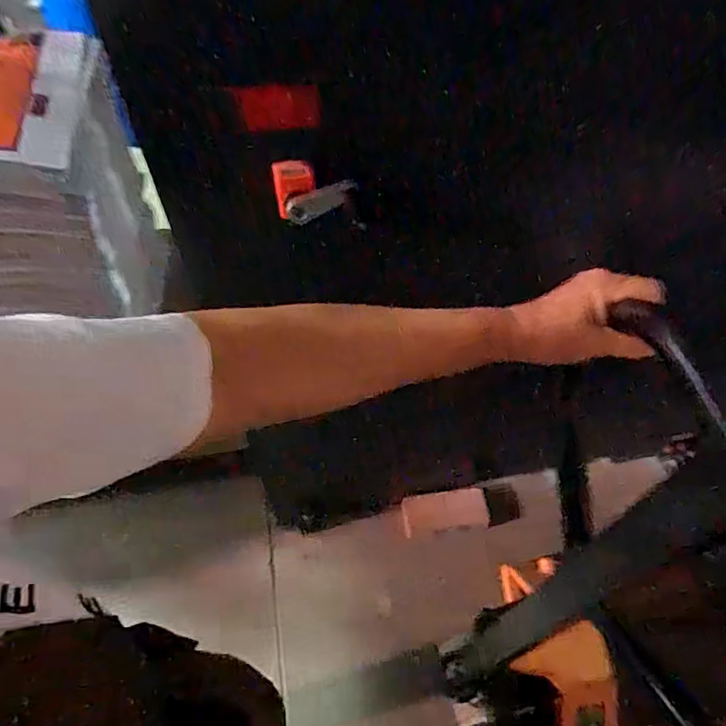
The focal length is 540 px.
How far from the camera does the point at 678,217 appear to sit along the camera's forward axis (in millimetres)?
642

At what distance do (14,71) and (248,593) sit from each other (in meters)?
1.381

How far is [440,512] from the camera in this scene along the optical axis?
1.497 m

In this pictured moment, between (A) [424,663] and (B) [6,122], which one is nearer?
(A) [424,663]

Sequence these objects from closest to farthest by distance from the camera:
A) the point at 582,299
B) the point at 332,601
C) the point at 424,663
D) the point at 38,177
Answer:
1. the point at 582,299
2. the point at 38,177
3. the point at 424,663
4. the point at 332,601

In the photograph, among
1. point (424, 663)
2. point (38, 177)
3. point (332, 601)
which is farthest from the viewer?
point (332, 601)

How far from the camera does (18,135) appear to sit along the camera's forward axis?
1.535m

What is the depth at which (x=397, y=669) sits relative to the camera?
50.25 inches

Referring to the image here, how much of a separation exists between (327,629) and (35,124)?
150.6 cm

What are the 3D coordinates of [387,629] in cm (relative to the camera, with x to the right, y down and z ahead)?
(6.4, 69.2, 133.9)

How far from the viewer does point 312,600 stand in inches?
55.32

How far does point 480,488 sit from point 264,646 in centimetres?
71.2

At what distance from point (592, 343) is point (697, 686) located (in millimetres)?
897

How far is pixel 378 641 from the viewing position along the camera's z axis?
52.11 inches

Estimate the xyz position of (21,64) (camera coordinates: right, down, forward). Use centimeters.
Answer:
(-78.5, -68.4, 137.2)

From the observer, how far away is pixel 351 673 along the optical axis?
1.285 metres

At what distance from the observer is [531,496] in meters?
1.474

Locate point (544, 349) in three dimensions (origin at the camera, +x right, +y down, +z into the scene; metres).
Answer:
(0.151, -0.010, 0.439)

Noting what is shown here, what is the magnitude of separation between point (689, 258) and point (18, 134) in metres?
1.632

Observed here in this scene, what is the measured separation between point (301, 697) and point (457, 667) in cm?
46.8

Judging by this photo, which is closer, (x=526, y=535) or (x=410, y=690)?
(x=410, y=690)

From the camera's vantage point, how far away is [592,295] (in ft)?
1.343
